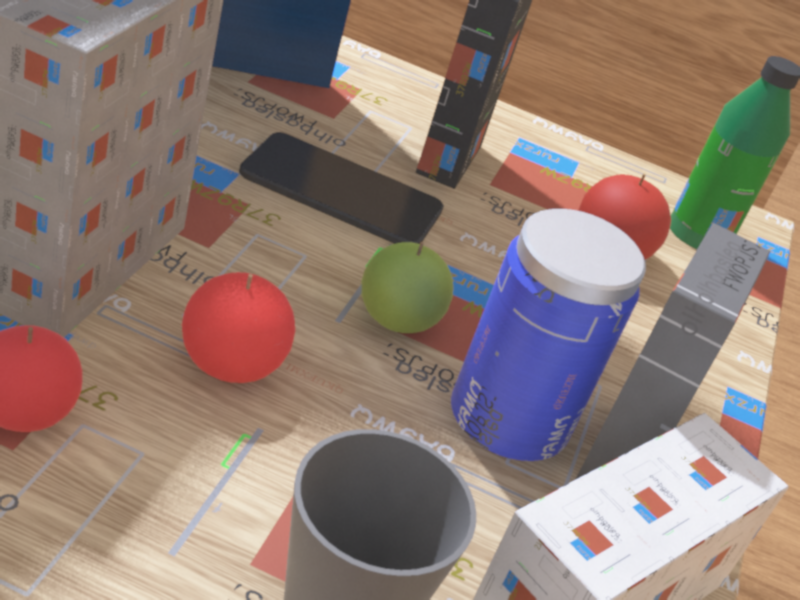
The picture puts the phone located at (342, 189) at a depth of 36.6 inches.
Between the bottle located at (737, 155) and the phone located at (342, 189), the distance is 12.9 inches.
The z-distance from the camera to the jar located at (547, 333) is 26.9 inches.
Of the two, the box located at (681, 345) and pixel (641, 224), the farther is pixel (641, 224).
